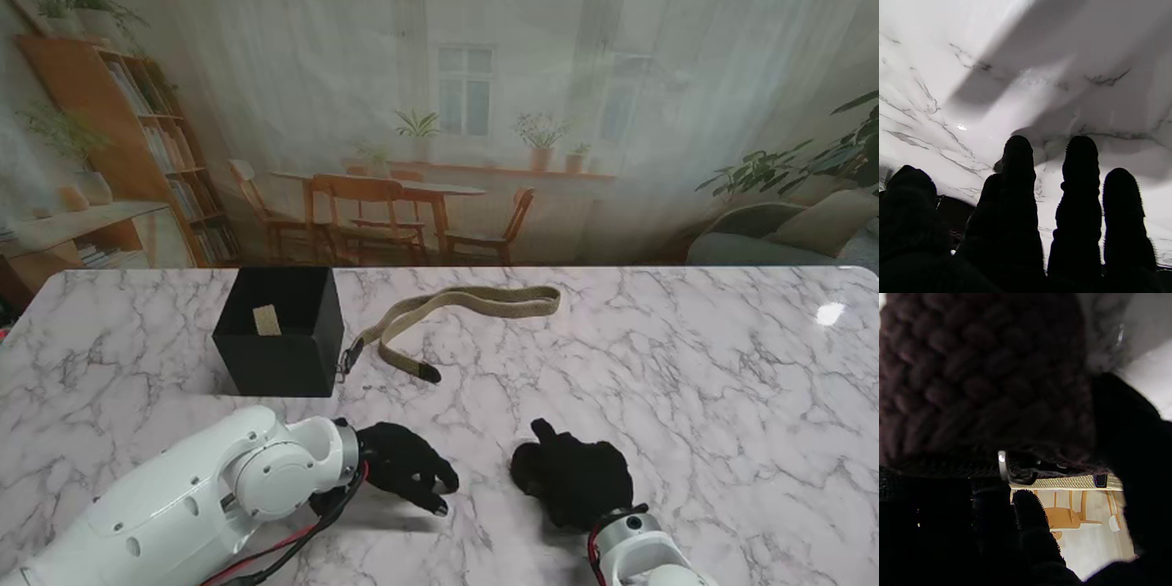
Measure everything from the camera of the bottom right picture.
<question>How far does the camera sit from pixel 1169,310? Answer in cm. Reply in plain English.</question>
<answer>It's roughly 6.5cm from the lens.</answer>
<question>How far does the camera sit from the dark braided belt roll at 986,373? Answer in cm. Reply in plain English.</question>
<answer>It's roughly 5.2cm from the lens.</answer>
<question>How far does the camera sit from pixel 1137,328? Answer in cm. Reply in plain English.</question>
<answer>It's roughly 7.2cm from the lens.</answer>
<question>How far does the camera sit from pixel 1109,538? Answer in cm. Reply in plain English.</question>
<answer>It's roughly 78.3cm from the lens.</answer>
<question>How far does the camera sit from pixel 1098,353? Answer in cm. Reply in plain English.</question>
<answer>It's roughly 8.3cm from the lens.</answer>
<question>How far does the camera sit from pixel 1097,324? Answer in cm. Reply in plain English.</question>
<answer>It's roughly 6.9cm from the lens.</answer>
